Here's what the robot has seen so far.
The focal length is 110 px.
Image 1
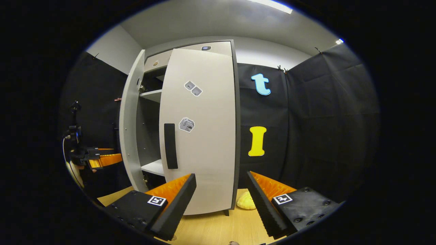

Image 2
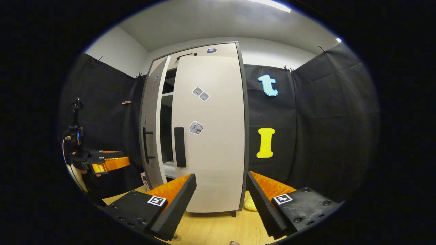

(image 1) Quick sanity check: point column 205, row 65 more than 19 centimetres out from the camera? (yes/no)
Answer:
Yes.
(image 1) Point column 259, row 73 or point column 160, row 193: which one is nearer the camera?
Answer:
Point column 160, row 193.
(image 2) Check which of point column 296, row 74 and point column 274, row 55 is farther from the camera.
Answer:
Point column 274, row 55.
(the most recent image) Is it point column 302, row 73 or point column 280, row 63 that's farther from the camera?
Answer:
Point column 280, row 63.
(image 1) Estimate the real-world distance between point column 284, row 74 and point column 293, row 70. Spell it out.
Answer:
Eighteen centimetres.
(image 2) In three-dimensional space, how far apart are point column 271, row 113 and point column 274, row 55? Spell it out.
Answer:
One hundred seven centimetres.
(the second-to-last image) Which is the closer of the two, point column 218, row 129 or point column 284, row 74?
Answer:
Point column 218, row 129.
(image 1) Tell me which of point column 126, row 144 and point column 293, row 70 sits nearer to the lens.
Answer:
Point column 126, row 144.
